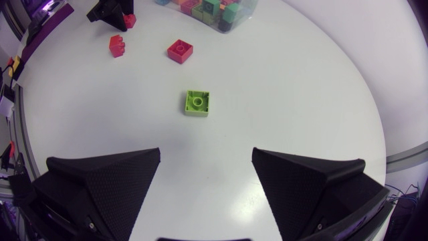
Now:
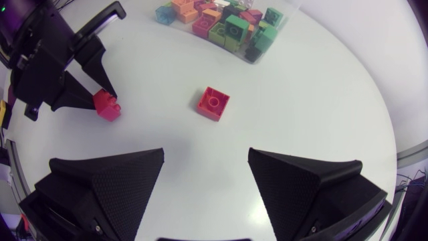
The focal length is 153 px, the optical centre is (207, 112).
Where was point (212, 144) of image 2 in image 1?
[175, 81]
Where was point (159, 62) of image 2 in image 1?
[152, 28]
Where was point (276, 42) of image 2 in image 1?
[252, 23]
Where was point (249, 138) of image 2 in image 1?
[207, 82]
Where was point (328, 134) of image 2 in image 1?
[292, 99]
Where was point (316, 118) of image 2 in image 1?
[279, 82]
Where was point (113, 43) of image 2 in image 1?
hidden
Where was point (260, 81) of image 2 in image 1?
[227, 46]
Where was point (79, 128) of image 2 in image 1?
[83, 69]
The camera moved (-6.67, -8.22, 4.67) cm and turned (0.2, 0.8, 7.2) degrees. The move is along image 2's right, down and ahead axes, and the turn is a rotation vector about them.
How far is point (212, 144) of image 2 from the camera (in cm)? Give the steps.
Same point in image 1: (175, 81)
Lens distortion: small
With the camera's turn undone = (175, 81) rotated by (-0.2, -0.8, -7.2) degrees = (169, 86)
Shift in y = 86 - 144 = -58 px
Pixels from centre = 86 - 112 = -26 px
Depth = (focal length * move down - pixels from centre * move ahead) / shift = (153 * (-8.22) - (-26) * 4.67) / (-58) = (-1257.66 - (-121.42)) / (-58) = -1136.24 / (-58) = 19.6 cm
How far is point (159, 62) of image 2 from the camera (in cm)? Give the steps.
Same point in image 1: (152, 28)
Lens distortion: too large to triangulate
Estimated depth: about 23.0 cm
